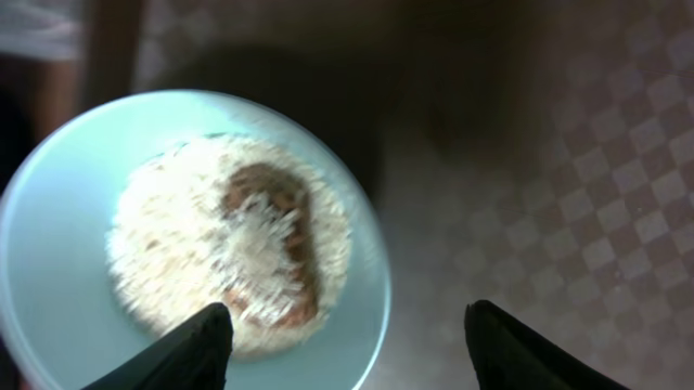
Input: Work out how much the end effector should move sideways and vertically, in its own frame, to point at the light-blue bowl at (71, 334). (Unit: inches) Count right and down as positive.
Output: (-3.8, 1.0)
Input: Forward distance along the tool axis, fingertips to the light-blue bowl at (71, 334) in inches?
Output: 0.7
